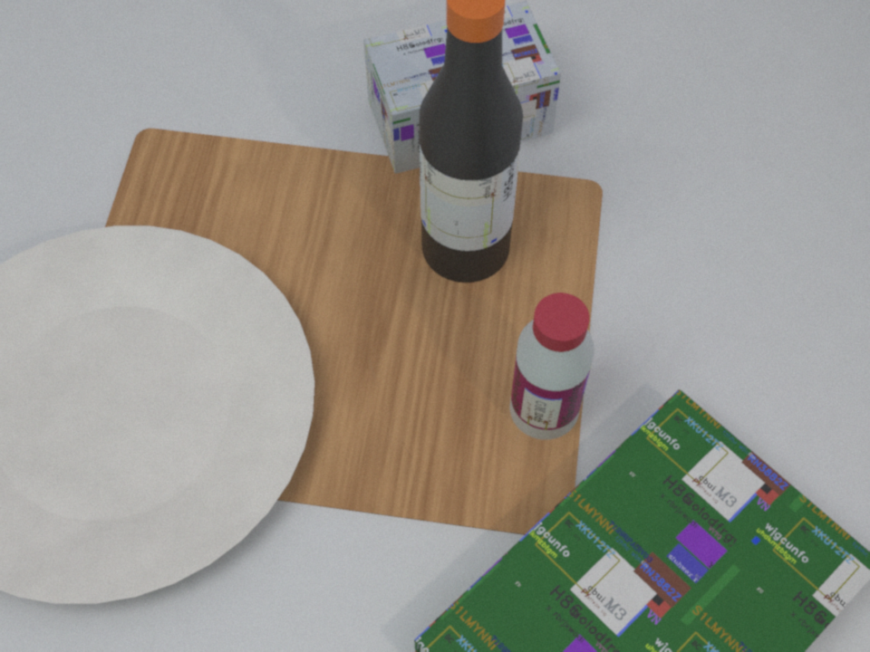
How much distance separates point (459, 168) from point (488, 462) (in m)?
0.181

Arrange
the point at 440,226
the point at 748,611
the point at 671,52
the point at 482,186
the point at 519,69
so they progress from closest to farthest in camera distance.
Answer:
the point at 748,611, the point at 482,186, the point at 440,226, the point at 519,69, the point at 671,52

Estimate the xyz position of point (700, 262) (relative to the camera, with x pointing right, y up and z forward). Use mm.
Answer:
(179, 43, 791)

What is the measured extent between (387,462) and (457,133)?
0.677 ft

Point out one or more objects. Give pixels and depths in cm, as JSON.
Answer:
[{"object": "bottle", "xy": [469, 148], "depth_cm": 65.7}]

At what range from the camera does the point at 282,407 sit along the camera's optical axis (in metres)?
0.722

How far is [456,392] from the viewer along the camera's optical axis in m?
0.742

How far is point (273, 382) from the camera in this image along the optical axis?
0.732 m

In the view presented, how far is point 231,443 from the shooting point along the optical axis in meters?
0.719

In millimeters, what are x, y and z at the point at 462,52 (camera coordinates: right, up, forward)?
(14, 142, 611)

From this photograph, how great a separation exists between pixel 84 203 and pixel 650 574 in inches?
17.95

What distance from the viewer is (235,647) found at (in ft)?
2.187

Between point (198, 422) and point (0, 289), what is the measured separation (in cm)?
16.3

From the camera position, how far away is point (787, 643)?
636 millimetres

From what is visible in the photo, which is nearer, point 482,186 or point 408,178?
point 482,186

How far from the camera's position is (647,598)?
648 mm

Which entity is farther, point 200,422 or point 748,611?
point 200,422

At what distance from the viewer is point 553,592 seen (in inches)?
25.56
